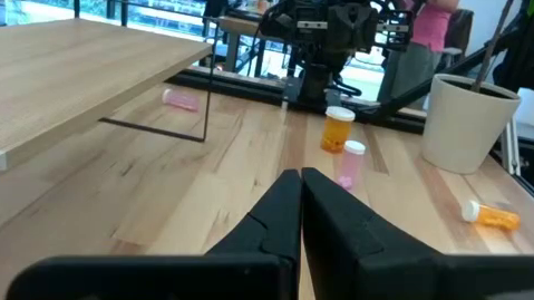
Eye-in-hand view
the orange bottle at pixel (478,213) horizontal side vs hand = right
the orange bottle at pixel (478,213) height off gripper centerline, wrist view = down by 8 inches
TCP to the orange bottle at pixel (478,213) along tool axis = 11 inches
